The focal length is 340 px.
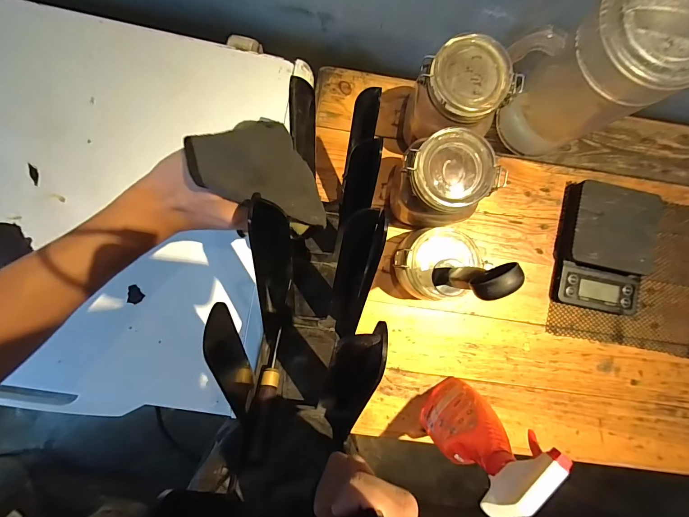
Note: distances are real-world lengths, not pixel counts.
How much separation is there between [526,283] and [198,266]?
0.505m

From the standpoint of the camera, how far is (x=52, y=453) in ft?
3.881

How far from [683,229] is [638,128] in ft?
0.592

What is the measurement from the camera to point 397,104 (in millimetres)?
540

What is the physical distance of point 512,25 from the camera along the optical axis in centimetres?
44.4

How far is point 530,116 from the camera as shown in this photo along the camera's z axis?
0.494m

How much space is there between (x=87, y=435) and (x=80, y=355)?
1059 millimetres

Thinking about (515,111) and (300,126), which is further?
(515,111)

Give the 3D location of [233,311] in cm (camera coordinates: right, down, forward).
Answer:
(-15.7, 7.5, 48.0)

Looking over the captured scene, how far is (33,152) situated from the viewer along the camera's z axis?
0.460 meters

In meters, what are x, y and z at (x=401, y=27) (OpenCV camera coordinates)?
(0.082, -0.333, 0.489)

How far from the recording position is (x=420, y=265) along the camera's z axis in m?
0.435

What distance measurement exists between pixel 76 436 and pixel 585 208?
5.425 feet

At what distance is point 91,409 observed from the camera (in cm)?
47.3

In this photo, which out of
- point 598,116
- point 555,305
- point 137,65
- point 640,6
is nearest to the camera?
point 640,6

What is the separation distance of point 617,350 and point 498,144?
385 mm

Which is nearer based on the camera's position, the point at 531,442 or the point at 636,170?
the point at 531,442

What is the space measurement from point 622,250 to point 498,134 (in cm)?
25.7

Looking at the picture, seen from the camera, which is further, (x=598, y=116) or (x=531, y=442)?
(x=598, y=116)

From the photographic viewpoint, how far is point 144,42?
1.540ft

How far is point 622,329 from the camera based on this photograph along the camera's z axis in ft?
1.795

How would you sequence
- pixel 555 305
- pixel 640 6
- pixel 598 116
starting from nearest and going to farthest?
1. pixel 640 6
2. pixel 598 116
3. pixel 555 305

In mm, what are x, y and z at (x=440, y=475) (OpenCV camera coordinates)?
(347, 784, 1225)
